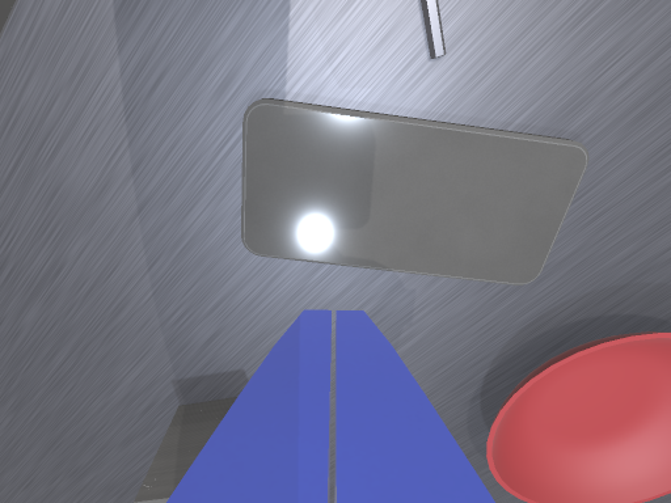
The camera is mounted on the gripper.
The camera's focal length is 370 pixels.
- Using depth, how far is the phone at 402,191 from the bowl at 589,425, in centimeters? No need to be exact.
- 19 cm
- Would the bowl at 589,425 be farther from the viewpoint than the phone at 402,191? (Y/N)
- Y
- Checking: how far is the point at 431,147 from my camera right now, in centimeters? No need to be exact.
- 15 cm
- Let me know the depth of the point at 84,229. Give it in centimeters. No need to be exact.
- 17 cm
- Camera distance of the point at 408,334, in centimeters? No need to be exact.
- 20 cm
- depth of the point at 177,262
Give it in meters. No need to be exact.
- 0.18 m
